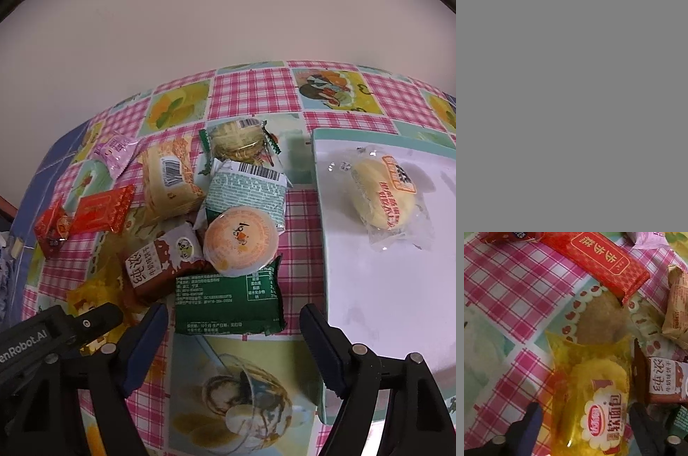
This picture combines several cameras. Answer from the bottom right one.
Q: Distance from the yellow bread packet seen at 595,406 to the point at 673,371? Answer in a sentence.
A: In the real scene, the point at 673,371 and the yellow bread packet seen at 595,406 are separated by 0.087 m, point to point.
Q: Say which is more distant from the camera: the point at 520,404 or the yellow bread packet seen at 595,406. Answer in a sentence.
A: Of the point at 520,404 and the yellow bread packet seen at 595,406, the more remote from the camera is the point at 520,404.
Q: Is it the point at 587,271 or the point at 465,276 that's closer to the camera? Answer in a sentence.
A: The nearer to the camera, of the point at 587,271 and the point at 465,276, is the point at 465,276.
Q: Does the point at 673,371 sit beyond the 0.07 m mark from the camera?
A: Yes.
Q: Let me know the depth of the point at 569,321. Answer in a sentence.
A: The camera sees the point at 569,321 at a depth of 0.145 m.
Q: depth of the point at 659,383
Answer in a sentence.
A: The point at 659,383 lies at roughly 0.131 m from the camera.
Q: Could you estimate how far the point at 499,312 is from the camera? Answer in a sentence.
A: The point at 499,312 lies at roughly 0.131 m from the camera.
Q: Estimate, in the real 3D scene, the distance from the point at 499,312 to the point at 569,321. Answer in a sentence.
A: In the real scene, the point at 499,312 and the point at 569,321 are separated by 0.058 m, point to point.
